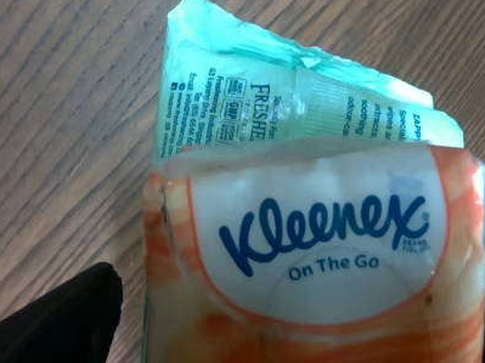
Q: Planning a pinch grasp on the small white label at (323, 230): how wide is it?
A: 2.4 centimetres
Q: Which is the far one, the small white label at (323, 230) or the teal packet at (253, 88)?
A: the teal packet
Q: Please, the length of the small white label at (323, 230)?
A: 3.6 centimetres
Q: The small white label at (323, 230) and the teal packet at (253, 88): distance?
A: 3.8 centimetres
